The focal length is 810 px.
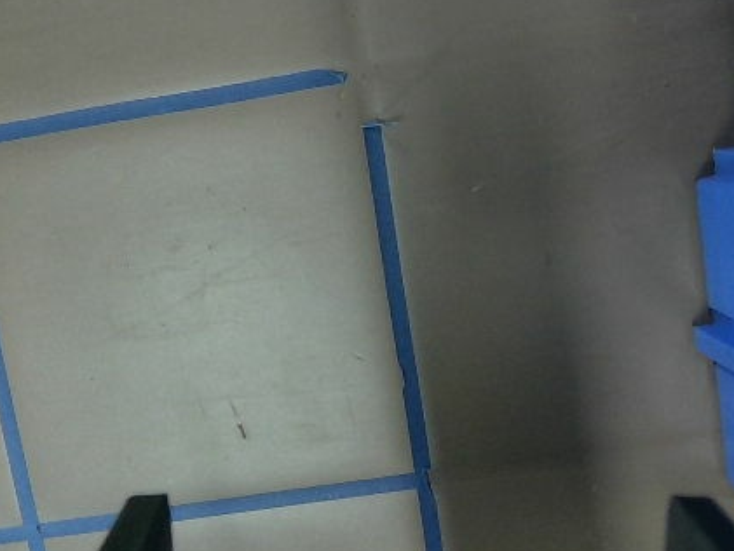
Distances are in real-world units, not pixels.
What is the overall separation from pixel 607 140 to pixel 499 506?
22.0cm

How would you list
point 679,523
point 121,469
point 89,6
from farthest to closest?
point 121,469, point 89,6, point 679,523

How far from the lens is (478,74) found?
1.446ft

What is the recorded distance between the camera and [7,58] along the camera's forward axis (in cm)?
44.4

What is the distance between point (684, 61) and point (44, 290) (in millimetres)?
381

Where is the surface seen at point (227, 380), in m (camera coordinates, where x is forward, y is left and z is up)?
(0.472, 0.082, -0.062)

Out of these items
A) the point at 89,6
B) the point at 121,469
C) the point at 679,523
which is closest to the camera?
the point at 679,523

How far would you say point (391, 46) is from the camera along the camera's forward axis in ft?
1.441

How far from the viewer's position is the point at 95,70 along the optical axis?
1.457 feet

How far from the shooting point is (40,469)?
484mm

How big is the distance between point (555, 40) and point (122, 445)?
0.340m

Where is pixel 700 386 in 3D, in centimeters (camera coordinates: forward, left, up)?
(46.8, -18.9, -6.3)

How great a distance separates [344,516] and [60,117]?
0.936ft

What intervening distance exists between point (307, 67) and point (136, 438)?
0.240m

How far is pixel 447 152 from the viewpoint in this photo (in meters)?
0.448

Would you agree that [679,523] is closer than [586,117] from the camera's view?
Yes

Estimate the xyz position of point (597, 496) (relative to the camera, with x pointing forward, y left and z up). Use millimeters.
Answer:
(480, -134, -129)

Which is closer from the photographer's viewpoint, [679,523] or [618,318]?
[679,523]

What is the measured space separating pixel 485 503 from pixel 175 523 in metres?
0.186

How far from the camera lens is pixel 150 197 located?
455 mm

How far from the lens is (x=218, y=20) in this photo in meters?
0.438

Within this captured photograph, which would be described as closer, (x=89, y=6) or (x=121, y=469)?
(x=89, y=6)

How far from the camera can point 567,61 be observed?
43.9 cm
